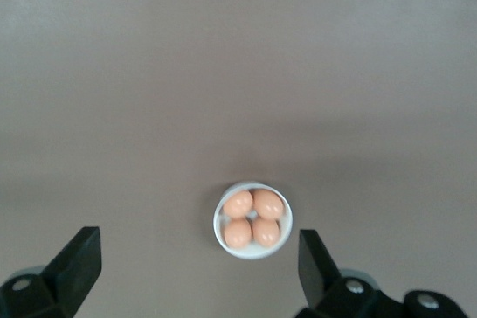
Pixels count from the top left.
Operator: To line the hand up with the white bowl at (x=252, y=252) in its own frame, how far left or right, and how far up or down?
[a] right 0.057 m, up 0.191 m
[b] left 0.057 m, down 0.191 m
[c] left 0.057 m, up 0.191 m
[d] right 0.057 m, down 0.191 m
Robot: [d]
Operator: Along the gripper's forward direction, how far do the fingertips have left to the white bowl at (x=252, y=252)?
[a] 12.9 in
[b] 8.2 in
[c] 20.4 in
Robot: [a]
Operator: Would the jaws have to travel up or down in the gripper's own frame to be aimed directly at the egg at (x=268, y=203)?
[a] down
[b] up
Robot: [a]
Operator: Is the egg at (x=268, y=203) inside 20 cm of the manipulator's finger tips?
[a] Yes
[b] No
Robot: [b]
